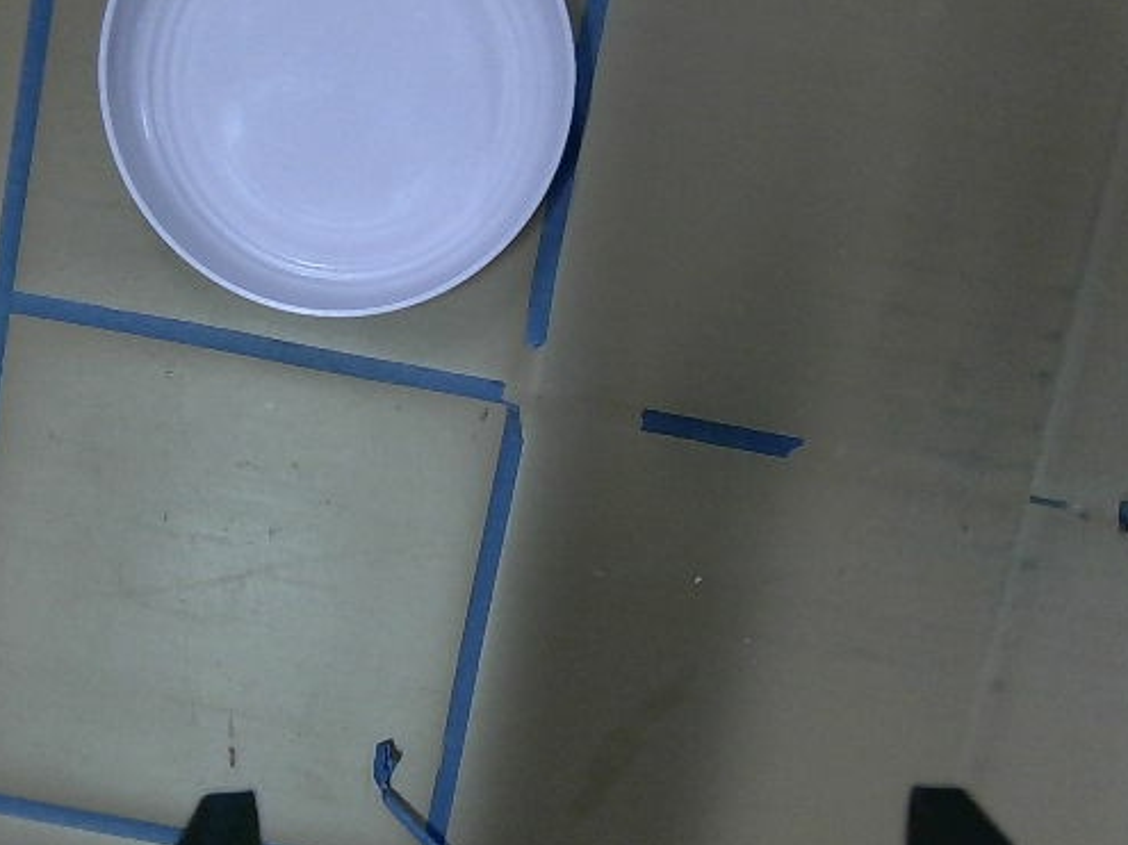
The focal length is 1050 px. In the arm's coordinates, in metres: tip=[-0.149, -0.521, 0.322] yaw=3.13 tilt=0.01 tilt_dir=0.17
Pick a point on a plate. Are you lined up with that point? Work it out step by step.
Plate: at (336, 46)
Where the gripper would land: (543, 468)
Offset right in the picture: about -0.089 m
Offset up in the picture: about 0.189 m
Picture right, in the arm's axes = (cos(yaw), sin(yaw)) = (cos(3.13), sin(3.13)) = (-1.000, 0.012)
Picture up, in the arm's axes = (-sin(yaw), cos(yaw)) = (-0.012, -1.000)
Move = offset right * picture right + offset up * picture up = -0.089 * (-1.000, 0.012) + 0.189 * (-0.012, -1.000) = (0.087, -0.190) m
Target = tip + move = (-0.149, -0.521) + (0.087, -0.190) = (-0.062, -0.711) m
Distance to move = sqrt(0.087^2 + (-0.190)^2) = 0.209 m
Lined up (within 0.02 m)? 0.209 >= 0.02, so no
